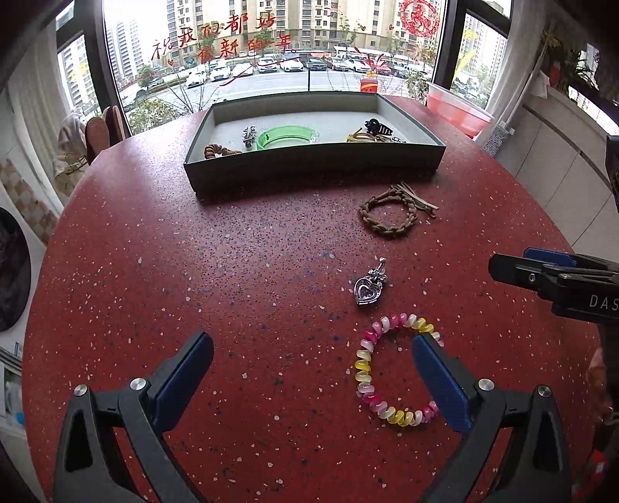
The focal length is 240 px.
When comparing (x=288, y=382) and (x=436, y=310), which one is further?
(x=436, y=310)

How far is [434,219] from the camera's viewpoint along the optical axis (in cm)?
20.6

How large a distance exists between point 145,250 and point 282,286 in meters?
0.134

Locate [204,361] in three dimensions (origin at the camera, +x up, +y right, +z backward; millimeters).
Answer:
(-45, -50, -98)

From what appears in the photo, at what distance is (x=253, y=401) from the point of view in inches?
4.67

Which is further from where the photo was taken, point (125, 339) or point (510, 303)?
point (510, 303)

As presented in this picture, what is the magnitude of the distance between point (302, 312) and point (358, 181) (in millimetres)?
151

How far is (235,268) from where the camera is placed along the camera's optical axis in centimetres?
17.0

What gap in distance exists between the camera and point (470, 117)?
0.739 metres

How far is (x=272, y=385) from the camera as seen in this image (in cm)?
12.5

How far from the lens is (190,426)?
105 millimetres

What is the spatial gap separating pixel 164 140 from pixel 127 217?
197 mm

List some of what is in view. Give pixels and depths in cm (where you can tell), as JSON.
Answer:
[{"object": "braided brown bracelet", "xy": [389, 215]}, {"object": "grey tray", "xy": [310, 163], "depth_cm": 22.1}, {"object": "green bangle", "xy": [286, 136]}, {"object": "wooden bead bracelet", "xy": [219, 150]}, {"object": "pink-yellow spiral bracelet", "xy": [391, 370]}, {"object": "round red speckled table", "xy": [194, 271], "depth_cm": 16.7}]

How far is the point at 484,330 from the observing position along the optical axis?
5.62 inches

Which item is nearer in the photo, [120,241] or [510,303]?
[510,303]

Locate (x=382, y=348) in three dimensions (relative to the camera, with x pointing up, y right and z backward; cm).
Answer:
(-5.2, 4.4, -13.8)

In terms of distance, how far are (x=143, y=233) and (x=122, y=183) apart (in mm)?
143

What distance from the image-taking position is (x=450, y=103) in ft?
2.451
